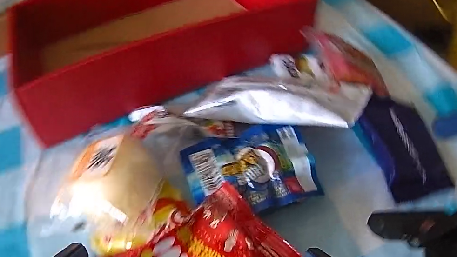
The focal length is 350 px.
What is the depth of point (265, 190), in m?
0.23
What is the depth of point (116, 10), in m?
0.39
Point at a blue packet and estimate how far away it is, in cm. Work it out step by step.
Location: (269, 165)
Edges: (189, 187), (310, 154)
Apparent span = √((310 - 189)² + (187 - 154)²) = 125 px
True span ≈ 9.1 cm
Distance from the camera = focal length · true span / apparent span = 350 · 9.1 / 125 = 25.5 cm
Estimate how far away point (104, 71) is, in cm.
25.4
